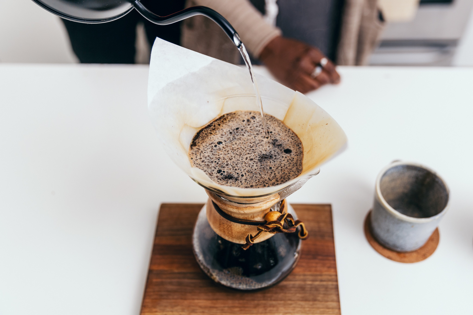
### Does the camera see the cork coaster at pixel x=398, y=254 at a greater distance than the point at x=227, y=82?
yep

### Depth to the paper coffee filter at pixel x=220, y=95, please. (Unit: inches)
18.0in

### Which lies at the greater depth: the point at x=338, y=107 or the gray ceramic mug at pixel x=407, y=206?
the point at x=338, y=107

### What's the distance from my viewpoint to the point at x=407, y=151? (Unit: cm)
63.1cm

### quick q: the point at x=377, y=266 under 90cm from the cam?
yep

